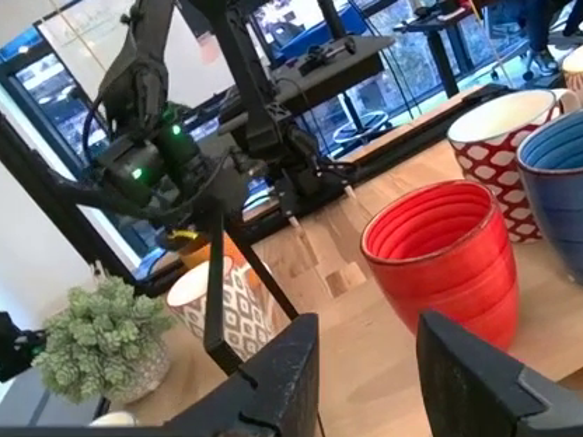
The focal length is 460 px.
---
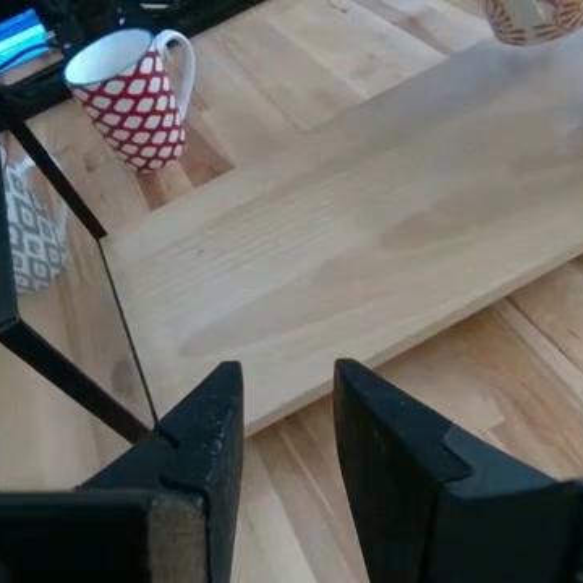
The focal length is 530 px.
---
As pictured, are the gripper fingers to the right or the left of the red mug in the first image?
left
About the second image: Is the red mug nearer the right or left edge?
left
